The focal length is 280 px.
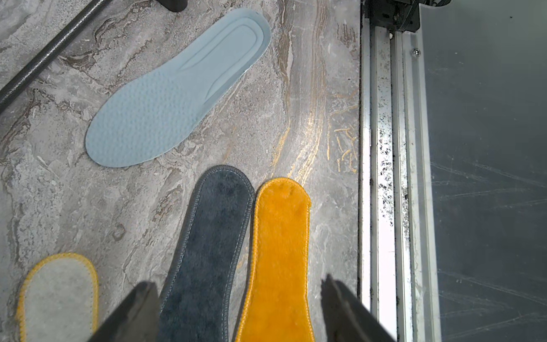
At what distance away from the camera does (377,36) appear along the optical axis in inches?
15.01

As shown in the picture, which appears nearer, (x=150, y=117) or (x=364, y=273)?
(x=150, y=117)

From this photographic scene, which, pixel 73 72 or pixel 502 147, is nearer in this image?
pixel 73 72

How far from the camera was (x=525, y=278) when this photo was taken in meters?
0.37

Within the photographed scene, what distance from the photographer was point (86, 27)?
0.28 meters

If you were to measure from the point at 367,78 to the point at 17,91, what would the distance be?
396 millimetres

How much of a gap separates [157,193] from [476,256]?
363 millimetres

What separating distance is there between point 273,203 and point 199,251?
87 millimetres

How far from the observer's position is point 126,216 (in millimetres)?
264

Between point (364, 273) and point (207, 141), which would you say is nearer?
point (207, 141)

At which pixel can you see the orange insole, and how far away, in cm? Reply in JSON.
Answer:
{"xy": [278, 283], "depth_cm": 28.9}

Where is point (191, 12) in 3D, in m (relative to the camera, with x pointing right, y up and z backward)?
(-0.100, 0.180, -0.313)

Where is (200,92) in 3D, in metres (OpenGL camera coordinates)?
(-0.083, 0.083, -0.298)

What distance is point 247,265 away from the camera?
289mm

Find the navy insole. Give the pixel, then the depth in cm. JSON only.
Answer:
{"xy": [199, 293], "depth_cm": 26.8}

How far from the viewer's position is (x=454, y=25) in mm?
416

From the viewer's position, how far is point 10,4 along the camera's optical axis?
0.842 feet

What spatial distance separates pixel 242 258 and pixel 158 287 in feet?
0.27

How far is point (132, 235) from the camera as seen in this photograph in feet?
0.86
